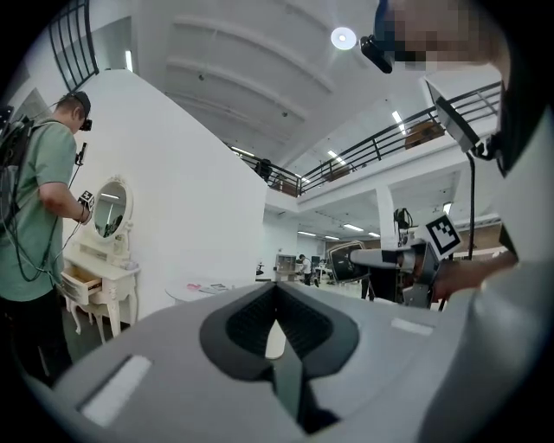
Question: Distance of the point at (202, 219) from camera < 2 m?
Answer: Yes

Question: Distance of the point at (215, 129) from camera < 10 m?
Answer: Yes

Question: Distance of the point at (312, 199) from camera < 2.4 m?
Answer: No

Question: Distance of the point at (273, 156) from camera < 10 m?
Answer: Yes

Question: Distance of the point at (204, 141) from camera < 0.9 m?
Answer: No

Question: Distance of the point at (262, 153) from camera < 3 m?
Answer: No

